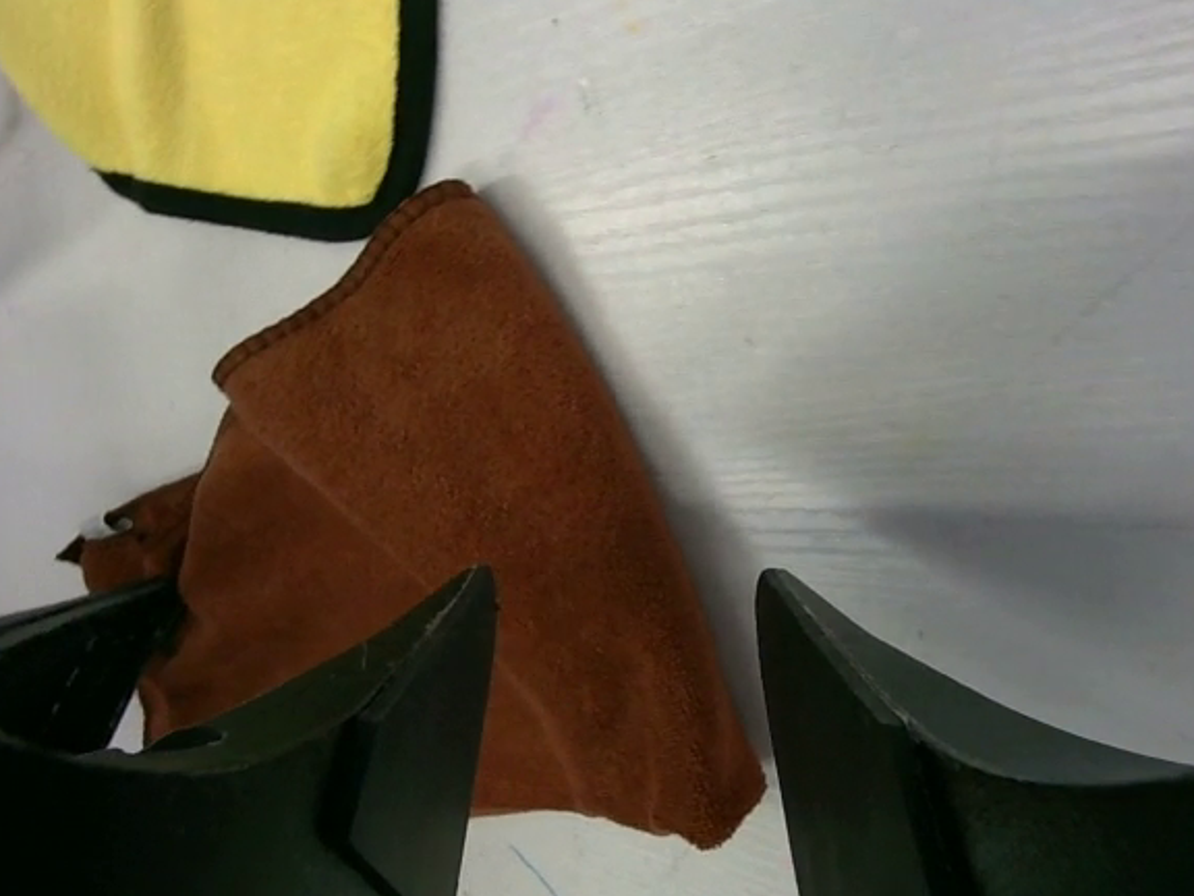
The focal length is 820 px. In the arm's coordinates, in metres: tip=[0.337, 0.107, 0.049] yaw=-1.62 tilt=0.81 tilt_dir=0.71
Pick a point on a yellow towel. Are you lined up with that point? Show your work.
Yellow towel: at (264, 102)
Going straight down, the gripper lands at: (735, 521)
Offset right in the picture ≈ -0.153 m
Offset up in the picture ≈ 0.096 m
Picture right, in the arm's axes = (cos(yaw), sin(yaw)) = (cos(-1.62), sin(-1.62)) = (-0.049, -0.999)
Picture up, in the arm's axes = (-sin(yaw), cos(yaw)) = (0.999, -0.049)
Move = offset right · picture right + offset up · picture up = -0.153 · (-0.049, -0.999) + 0.096 · (0.999, -0.049) = (0.103, 0.148) m
Target = tip + move = (0.337, 0.107) + (0.103, 0.148) = (0.440, 0.255) m
Length of the move = √(0.103² + 0.148²) = 0.180 m
Lined up (within 0.02 m)? 0.180 ≥ 0.02, so no
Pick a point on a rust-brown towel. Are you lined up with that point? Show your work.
Rust-brown towel: at (423, 428)
Going straight down, the gripper lands at: (735, 521)
Offset right in the picture ≈ -0.072 m
Offset up in the picture ≈ 0.015 m
Picture right, in the arm's axes = (cos(yaw), sin(yaw)) = (cos(-1.62), sin(-1.62)) = (-0.049, -0.999)
Picture up, in the arm's axes = (-sin(yaw), cos(yaw)) = (0.999, -0.049)
Move = offset right · picture right + offset up · picture up = -0.072 · (-0.049, -0.999) + 0.015 · (0.999, -0.049) = (0.019, 0.071) m
Target = tip + move = (0.337, 0.107) + (0.019, 0.071) = (0.356, 0.178) m
Length of the move = √(0.019² + 0.071²) = 0.073 m
Lined up (within 0.02 m)? 0.073 ≥ 0.02, so no
